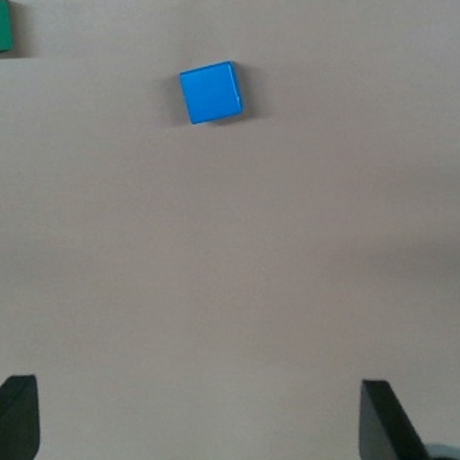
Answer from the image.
[request] How far above or below the gripper's pointing line does the blue block at (211, 87) sit in the in-hand camera? I need it in inches.
[reply] up 4.6 in
[request] how far till the fingertips are even with the blue block at (211, 87)
I need it in inches.
[reply] about 14.3 in
